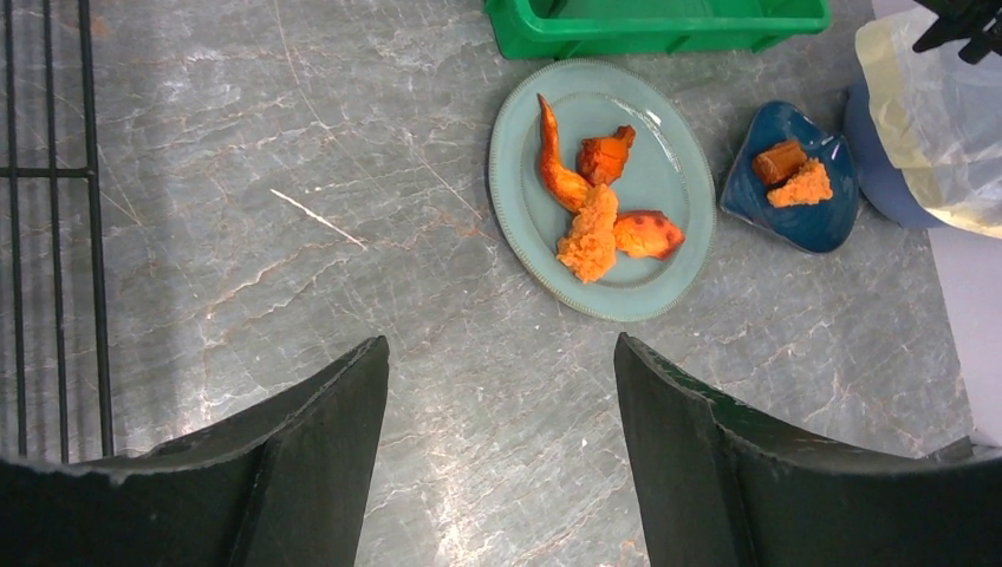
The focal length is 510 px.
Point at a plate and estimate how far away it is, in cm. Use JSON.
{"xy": [599, 97], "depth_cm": 43.4}
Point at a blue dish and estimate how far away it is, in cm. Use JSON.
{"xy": [812, 227], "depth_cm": 51.8}
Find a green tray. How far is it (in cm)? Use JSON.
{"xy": [544, 28], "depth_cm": 35.9}
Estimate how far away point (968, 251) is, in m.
0.635
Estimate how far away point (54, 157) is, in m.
0.277
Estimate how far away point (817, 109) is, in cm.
58.5
